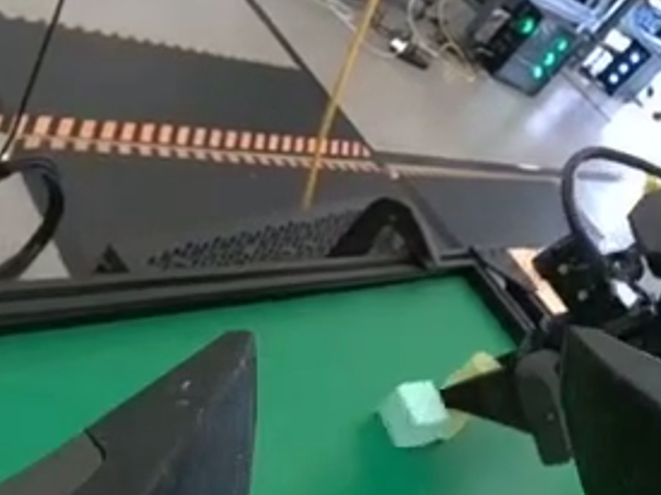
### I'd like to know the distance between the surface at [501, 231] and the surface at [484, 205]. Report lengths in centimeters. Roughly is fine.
Roughly 15 centimeters

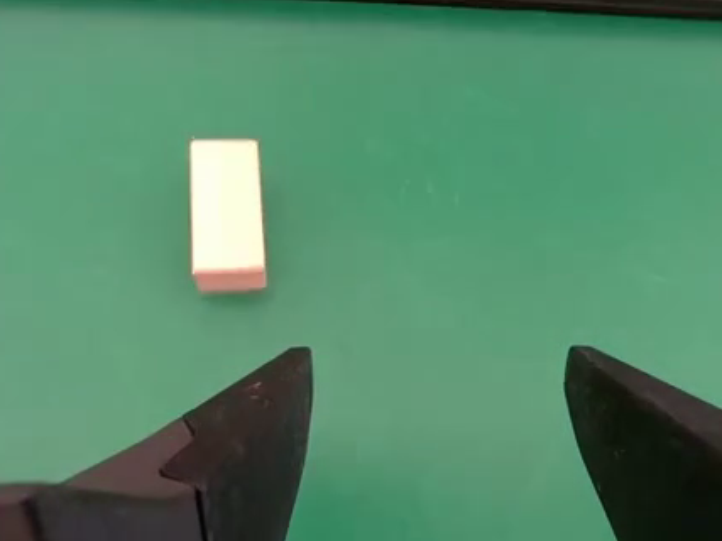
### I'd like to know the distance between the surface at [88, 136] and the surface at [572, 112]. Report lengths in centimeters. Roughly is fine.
Roughly 26 centimeters

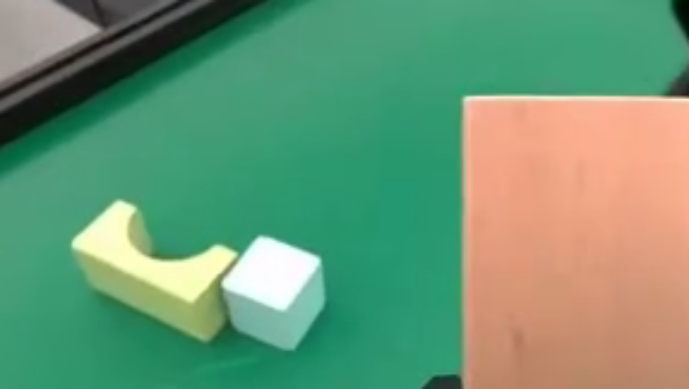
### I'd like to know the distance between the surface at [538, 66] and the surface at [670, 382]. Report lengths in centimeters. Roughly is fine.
Roughly 38 centimeters

